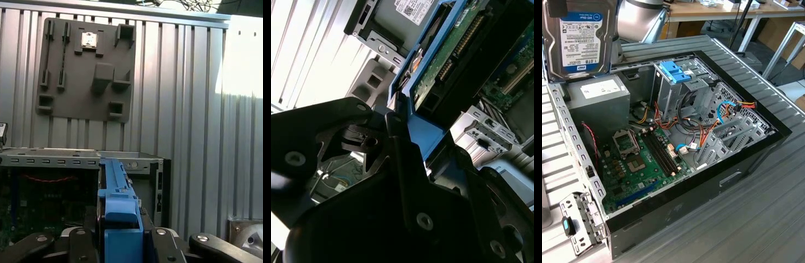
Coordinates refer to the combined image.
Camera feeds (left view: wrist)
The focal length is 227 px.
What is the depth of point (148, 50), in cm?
52.8
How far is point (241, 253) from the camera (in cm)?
9.5
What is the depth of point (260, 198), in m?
0.537
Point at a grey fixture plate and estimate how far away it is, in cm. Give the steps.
Location: (86, 68)
Edges: (83, 118), (91, 22)
Size in the image = √((91 - 83)² + (118 - 22)²) = 96 px
Real size ≈ 21.7 cm
Distance from the camera = focal length × real size / size in the image = 227 × 21.7 / 96 = 51.3 cm
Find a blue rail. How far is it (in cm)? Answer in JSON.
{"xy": [117, 200], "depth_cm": 12.6}
